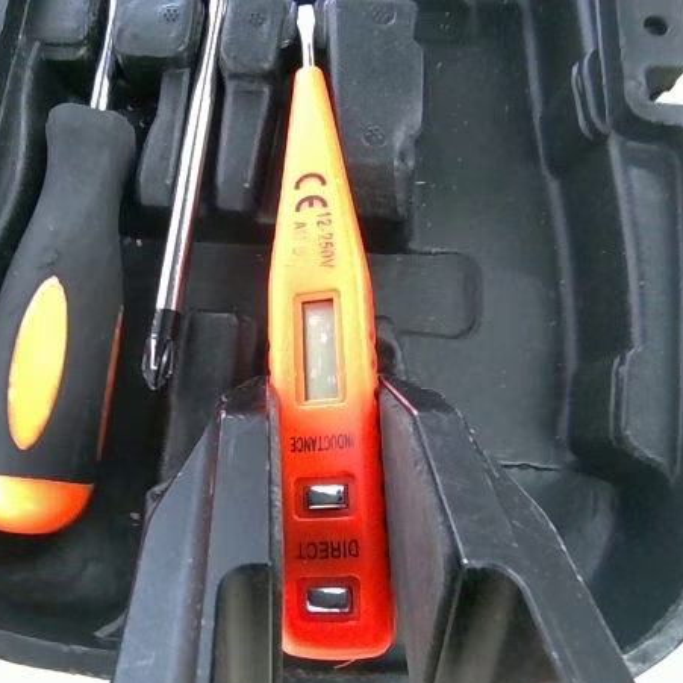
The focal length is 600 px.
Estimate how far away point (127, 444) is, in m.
0.113
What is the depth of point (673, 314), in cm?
10.3
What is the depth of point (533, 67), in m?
0.136
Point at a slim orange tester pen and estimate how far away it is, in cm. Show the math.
Position in the image: (317, 365)
Edge pixels: (270, 335), (375, 330)
Apparent span = sqrt((375 - 270)^2 + (335 - 330)^2) = 105 px
Physical span ≈ 1.7 cm
Distance from the camera = focal length * physical span / apparent span = 600 * 1.7 / 105 = 9.7 cm
